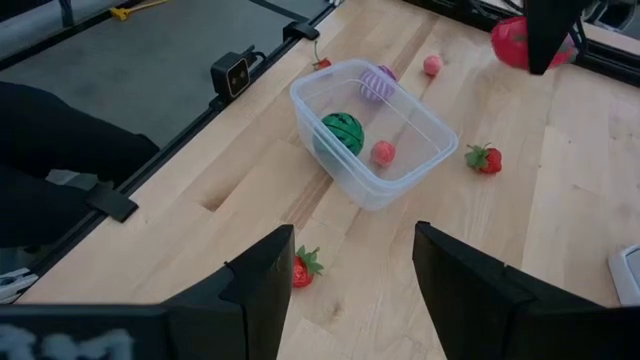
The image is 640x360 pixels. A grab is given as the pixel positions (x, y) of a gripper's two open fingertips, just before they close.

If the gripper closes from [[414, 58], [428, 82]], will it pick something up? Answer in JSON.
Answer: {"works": false, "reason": "slips"}

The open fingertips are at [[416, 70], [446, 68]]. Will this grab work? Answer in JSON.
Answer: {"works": true}

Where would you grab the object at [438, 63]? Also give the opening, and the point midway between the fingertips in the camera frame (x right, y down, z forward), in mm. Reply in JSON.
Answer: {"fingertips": [[416, 63], [445, 73]], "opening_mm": 49, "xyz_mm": [181, -185, 530]}

